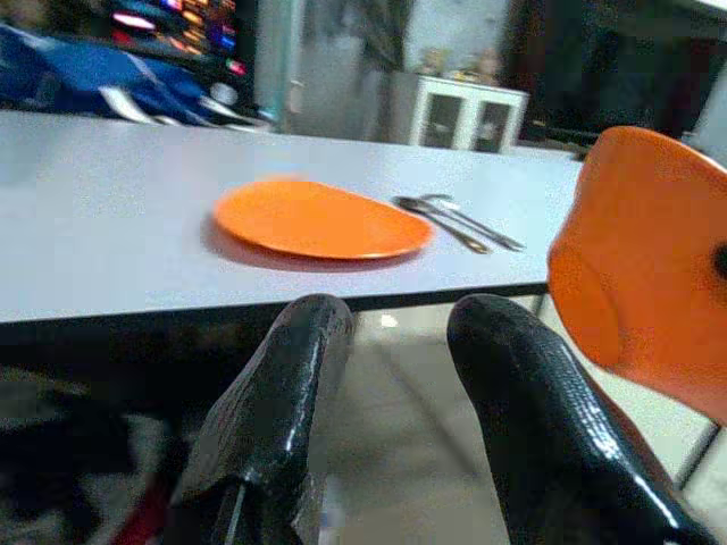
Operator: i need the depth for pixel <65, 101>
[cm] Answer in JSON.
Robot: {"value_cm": 82.0}
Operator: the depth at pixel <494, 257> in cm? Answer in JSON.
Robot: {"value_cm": 50.0}
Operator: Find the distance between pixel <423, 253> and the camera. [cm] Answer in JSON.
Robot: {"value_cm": 47.9}
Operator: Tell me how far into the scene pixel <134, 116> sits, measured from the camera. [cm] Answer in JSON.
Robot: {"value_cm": 85.3}
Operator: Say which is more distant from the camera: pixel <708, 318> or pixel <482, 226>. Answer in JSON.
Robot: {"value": "pixel <482, 226>"}
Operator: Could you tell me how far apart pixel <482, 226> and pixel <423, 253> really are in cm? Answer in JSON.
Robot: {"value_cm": 13.3}
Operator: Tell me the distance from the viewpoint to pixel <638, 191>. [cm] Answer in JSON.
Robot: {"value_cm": 22.3}
